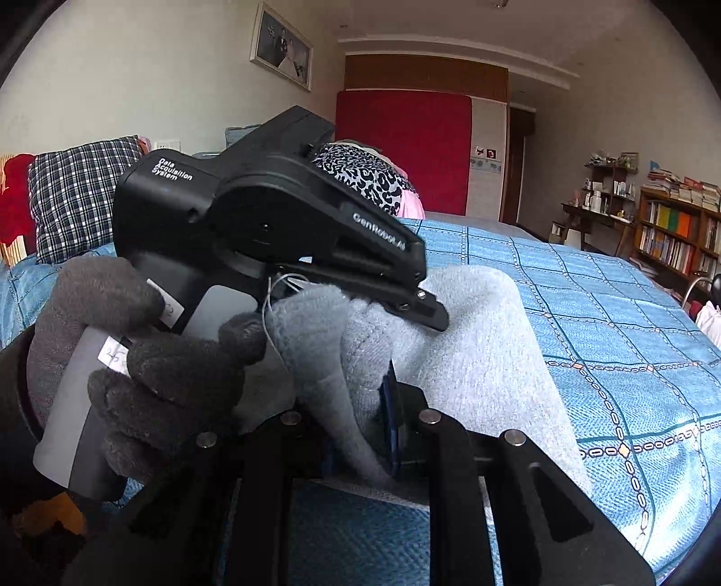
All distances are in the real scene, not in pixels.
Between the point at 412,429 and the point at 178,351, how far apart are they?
3.07 inches

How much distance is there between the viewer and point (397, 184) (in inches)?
44.33

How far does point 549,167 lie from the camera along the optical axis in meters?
3.391

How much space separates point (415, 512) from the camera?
0.328 ft

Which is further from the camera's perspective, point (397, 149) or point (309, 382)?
point (397, 149)

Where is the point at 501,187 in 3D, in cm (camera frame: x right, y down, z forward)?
(210.1, -158.7, 344.2)

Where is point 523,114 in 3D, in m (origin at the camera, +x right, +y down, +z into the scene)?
(3.285, -3.576, 3.864)

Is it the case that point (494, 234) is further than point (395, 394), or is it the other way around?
point (494, 234)

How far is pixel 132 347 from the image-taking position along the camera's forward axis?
6.8 cm

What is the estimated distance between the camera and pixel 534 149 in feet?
12.979

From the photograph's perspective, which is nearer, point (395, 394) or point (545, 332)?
point (395, 394)

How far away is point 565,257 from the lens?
0.583 meters

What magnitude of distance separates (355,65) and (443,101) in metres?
1.470

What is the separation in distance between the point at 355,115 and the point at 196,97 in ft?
8.929

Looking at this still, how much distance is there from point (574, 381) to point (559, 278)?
0.396 metres

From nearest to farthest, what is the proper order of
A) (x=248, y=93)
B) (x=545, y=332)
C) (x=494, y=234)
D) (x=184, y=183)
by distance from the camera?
(x=184, y=183)
(x=545, y=332)
(x=494, y=234)
(x=248, y=93)

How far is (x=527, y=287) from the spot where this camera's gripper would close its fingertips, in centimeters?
42.3

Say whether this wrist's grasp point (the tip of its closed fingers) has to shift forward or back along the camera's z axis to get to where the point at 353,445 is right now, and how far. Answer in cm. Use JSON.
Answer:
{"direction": "back", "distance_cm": 4.7}

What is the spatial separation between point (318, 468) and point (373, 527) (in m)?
0.069

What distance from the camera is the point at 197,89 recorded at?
3.424ft

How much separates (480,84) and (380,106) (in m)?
1.484

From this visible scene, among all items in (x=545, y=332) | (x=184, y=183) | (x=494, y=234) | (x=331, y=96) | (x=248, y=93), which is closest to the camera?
(x=184, y=183)

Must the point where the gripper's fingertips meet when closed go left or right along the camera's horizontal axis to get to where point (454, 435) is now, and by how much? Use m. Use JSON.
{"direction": "right", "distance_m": 0.026}

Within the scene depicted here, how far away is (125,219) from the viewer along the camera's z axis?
7.0cm

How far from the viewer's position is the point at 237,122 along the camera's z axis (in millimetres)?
1503

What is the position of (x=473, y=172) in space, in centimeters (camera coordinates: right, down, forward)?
(161.9, -171.7, 334.7)

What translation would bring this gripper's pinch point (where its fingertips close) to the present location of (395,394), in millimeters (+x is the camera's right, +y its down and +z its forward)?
(12, -3, -39)
